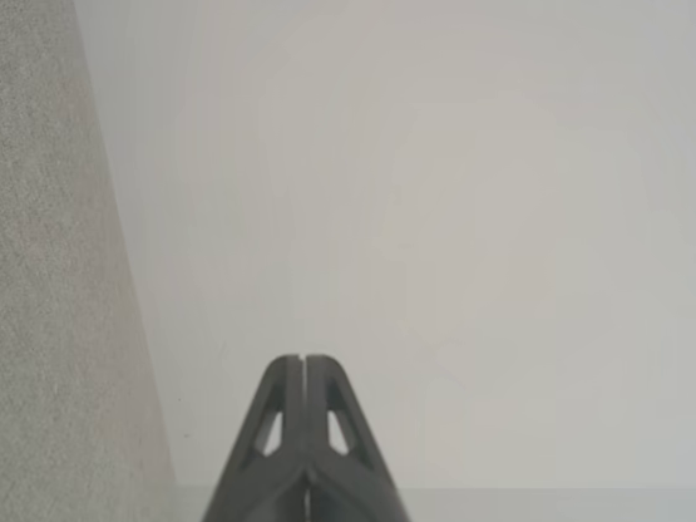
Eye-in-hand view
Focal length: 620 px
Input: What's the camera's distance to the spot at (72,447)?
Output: 28 centimeters
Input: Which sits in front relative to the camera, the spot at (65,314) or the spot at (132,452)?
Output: The spot at (65,314)
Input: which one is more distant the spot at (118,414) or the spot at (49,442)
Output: The spot at (118,414)
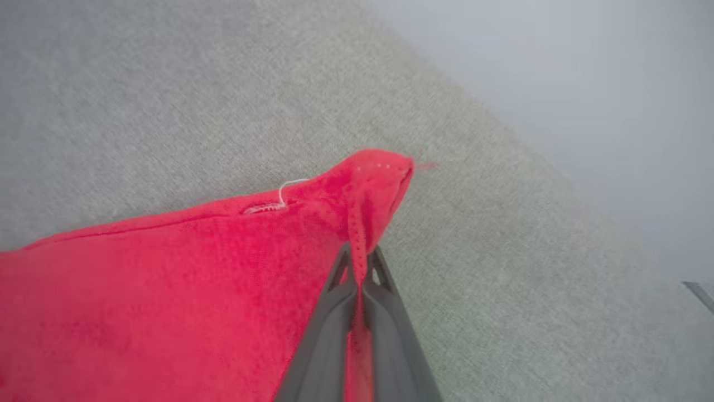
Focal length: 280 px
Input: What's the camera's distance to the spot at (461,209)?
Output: 19 centimeters
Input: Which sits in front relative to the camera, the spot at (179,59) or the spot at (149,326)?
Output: The spot at (149,326)
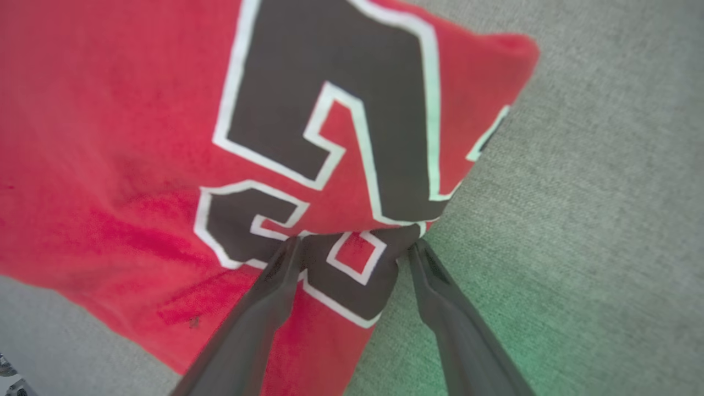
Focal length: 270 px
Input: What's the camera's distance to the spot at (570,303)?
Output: 9 centimeters
